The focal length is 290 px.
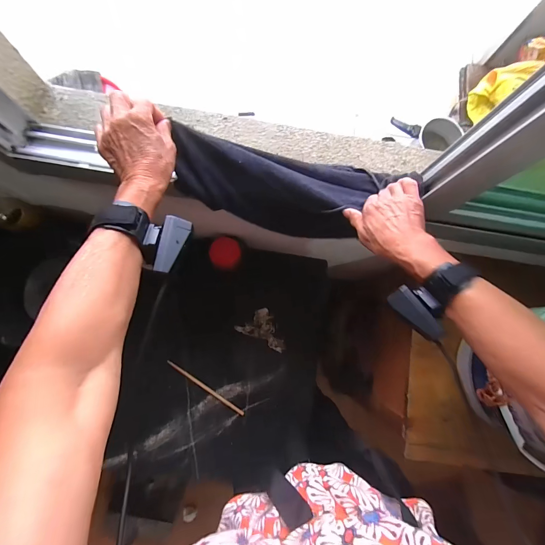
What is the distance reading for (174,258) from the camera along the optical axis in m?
0.310

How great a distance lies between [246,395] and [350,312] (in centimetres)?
57.6

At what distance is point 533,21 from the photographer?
122.1 centimetres

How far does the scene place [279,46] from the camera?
4.691 feet

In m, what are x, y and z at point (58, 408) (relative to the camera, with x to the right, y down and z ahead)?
(-0.141, 0.090, 0.188)

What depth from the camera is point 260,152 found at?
448 millimetres

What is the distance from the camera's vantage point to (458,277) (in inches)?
12.19

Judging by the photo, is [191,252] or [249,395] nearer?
[249,395]

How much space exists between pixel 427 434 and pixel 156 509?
3.531 feet

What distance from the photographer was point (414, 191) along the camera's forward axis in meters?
0.402

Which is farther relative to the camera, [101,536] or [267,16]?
[267,16]

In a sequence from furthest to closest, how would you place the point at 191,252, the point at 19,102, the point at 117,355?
1. the point at 191,252
2. the point at 19,102
3. the point at 117,355

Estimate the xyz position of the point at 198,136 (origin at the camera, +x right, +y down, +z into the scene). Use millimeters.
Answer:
(-105, -193, 404)

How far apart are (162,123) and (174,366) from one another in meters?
0.586

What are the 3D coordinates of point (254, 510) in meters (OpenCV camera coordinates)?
(-0.025, 0.323, 0.386)

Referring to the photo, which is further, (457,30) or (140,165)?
(457,30)

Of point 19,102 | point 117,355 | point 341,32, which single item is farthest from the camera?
point 341,32

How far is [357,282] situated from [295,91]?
101.2cm

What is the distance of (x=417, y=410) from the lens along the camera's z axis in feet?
1.766

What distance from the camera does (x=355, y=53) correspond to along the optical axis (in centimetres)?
146.4

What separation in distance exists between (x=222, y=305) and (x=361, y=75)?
4.512 feet

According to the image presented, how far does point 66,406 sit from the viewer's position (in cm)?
19.1

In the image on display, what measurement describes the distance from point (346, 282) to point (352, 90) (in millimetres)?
1034
